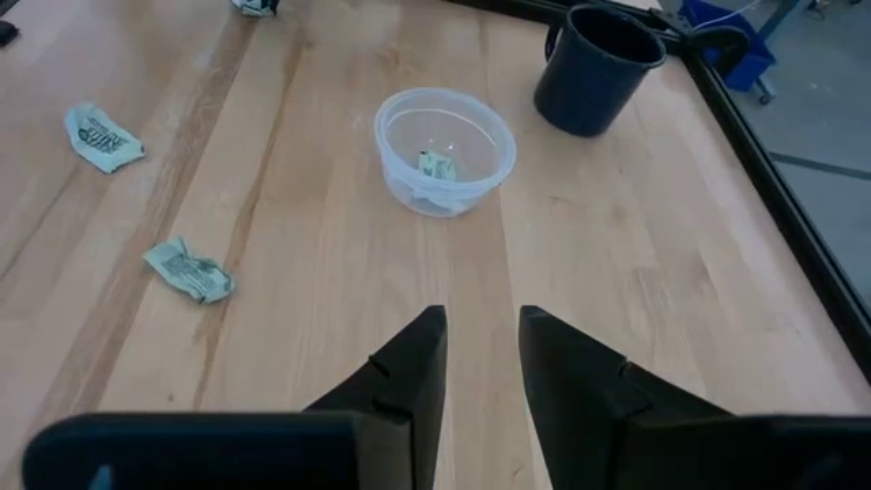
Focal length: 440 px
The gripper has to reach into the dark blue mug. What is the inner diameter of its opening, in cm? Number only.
8
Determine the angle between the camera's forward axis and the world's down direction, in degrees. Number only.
38
